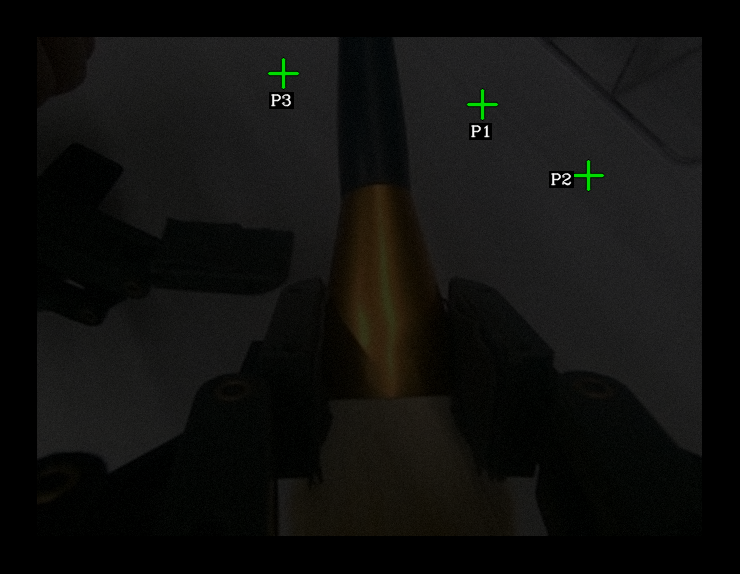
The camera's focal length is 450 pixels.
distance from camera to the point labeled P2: 184 mm
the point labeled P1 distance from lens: 203 mm
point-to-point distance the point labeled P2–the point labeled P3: 151 mm
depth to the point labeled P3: 225 mm
